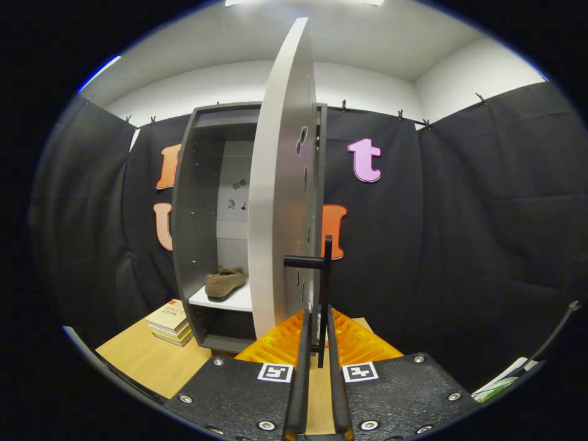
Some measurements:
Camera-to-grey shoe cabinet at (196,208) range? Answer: Somewhere near 604 mm.
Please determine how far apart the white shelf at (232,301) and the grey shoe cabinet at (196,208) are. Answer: 348 mm
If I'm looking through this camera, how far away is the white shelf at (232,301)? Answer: Estimated at 519 mm.
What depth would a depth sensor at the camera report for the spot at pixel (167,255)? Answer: 1009 mm.
